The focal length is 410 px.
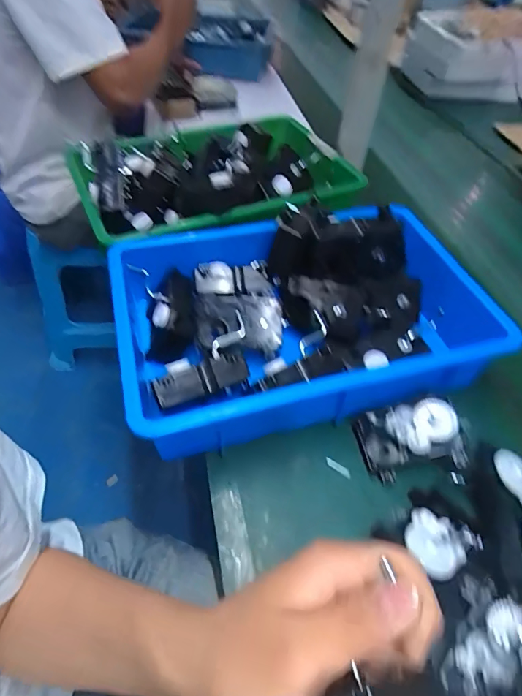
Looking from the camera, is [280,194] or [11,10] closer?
[280,194]

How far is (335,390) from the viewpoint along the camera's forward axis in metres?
0.394

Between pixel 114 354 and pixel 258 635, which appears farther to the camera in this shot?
pixel 114 354

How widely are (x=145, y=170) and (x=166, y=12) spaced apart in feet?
2.290

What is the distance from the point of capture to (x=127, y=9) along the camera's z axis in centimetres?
154.3

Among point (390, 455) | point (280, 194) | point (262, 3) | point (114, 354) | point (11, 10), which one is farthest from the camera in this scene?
point (262, 3)

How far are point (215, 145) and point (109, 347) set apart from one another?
85.0cm

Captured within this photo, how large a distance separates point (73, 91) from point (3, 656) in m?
0.903

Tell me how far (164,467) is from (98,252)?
24.30 inches

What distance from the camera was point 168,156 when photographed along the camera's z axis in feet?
2.272

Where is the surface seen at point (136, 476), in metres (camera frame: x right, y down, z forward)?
(-0.370, 0.381, 1.223)

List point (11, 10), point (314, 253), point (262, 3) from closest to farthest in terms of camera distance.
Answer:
point (314, 253) < point (11, 10) < point (262, 3)

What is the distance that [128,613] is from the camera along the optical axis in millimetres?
255

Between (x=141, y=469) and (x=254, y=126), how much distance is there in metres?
0.977

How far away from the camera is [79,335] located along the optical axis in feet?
4.372

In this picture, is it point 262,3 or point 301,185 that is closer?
point 301,185

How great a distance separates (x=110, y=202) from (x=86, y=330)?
2.687 feet

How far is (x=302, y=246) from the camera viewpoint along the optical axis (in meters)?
0.476

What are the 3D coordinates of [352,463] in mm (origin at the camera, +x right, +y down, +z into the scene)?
(96, 121, 433)

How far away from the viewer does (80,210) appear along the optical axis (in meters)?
0.984

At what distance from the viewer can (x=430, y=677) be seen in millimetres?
321

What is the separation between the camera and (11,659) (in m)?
0.312

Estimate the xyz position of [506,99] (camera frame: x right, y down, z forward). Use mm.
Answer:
(754, -763, 1268)
